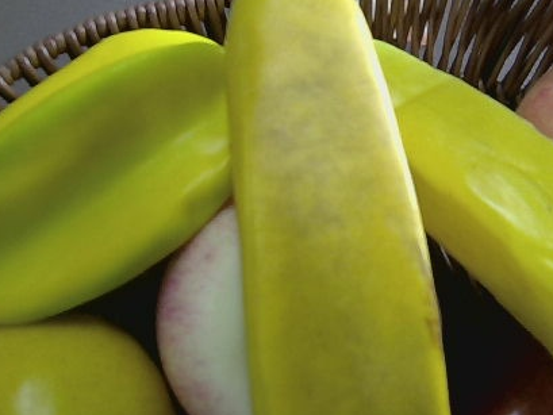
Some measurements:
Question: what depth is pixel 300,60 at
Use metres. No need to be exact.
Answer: 0.13

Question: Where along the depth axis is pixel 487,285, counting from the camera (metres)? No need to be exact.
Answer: 0.15

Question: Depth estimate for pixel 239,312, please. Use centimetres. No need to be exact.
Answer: 15

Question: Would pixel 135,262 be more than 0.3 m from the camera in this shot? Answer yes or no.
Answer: no

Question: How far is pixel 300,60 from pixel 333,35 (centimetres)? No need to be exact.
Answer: 1

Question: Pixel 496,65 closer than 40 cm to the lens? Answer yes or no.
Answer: yes

